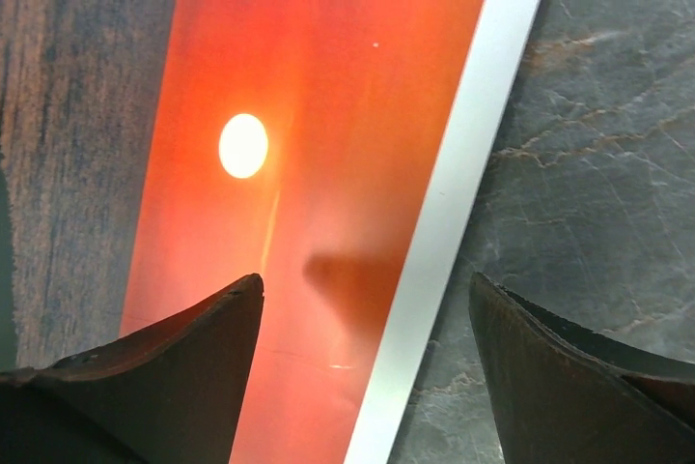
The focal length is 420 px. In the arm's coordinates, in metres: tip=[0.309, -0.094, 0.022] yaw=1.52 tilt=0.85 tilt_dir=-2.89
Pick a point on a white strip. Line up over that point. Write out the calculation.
White strip: at (507, 28)
Going straight down, the gripper lands at: (376, 274)
Offset right in the picture ≈ 0.047 m
Offset up in the picture ≈ 0.086 m
Picture right, in the arm's axes = (cos(yaw), sin(yaw)) = (cos(1.52), sin(1.52)) = (0.051, 0.999)
Picture up, in the arm's axes = (-sin(yaw), cos(yaw)) = (-0.999, 0.051)
Move = offset right × picture right + offset up × picture up = 0.047 × (0.051, 0.999) + 0.086 × (-0.999, 0.051) = (-0.084, 0.051) m
Target = tip + move = (0.309, -0.094) + (-0.084, 0.051) = (0.225, -0.043) m
Distance to move = √((-0.084)² + 0.051²) = 0.098 m
Lined up already (within 0.02 m)? 0.098 ≥ 0.02, so no
